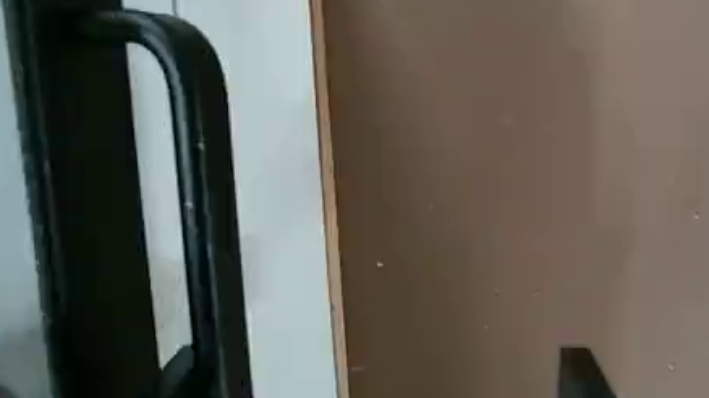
Operator: The thin black bar handle, left or right of the fingertips, and how much?
Robot: 38 mm to the left.
Operator: Tell me the up/down offset of the thin black bar handle relative to the end effector's line of sight in the wrist image.
Robot: 76 mm up.
